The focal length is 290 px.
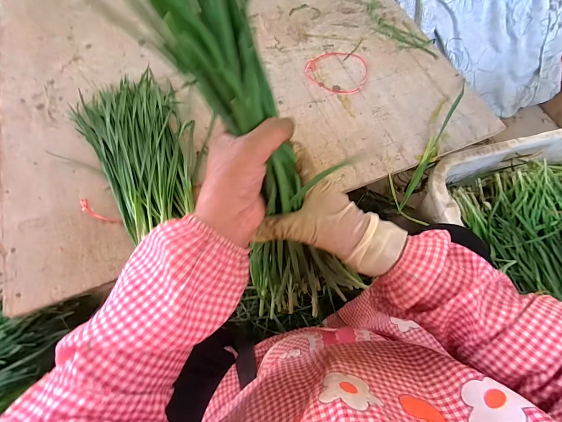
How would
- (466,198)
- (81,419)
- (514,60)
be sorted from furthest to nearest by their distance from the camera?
1. (514,60)
2. (466,198)
3. (81,419)

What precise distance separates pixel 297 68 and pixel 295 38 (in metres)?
0.089

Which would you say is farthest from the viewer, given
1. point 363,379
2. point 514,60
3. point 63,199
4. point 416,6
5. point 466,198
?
point 514,60

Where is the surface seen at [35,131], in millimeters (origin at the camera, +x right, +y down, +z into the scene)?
(-485, -156, 580)

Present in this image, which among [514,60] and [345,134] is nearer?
[345,134]

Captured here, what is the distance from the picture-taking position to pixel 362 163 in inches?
20.99

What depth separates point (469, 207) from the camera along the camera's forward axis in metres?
0.593

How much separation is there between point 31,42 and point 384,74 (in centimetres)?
80.6

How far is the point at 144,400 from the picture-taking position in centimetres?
20.3

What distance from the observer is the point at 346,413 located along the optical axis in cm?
19.2

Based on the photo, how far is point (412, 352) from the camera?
11.41 inches

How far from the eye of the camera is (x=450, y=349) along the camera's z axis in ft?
0.905

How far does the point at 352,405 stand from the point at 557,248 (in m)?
0.561

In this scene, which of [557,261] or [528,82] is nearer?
[557,261]

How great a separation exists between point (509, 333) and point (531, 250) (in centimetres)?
41.5

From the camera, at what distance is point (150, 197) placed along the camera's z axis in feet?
1.538

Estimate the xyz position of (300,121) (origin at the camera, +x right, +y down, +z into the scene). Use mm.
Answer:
(38, -175, 573)

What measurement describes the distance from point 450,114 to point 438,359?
1.478ft

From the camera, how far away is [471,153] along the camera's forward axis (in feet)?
1.812

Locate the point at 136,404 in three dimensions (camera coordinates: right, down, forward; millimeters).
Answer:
(-98, 132, 200)

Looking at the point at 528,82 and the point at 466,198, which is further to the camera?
the point at 528,82

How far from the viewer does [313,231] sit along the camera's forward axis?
26.6 cm

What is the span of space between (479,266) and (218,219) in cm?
22.3
